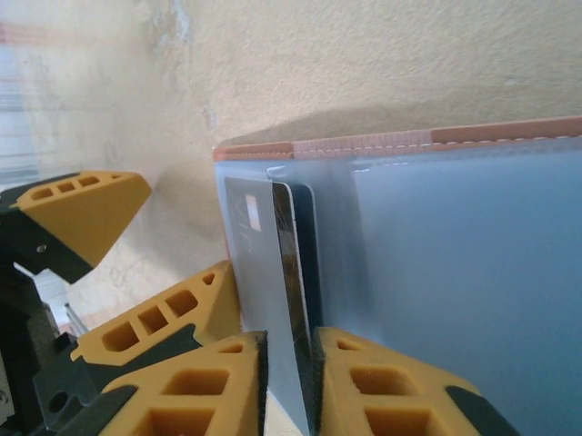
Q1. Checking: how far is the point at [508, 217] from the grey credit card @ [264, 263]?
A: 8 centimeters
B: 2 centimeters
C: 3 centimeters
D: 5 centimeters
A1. A: 8 centimeters

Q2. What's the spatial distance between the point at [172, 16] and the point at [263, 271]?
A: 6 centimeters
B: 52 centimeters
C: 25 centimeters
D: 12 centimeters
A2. D: 12 centimeters

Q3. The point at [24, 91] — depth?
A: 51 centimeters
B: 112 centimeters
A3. A: 51 centimeters

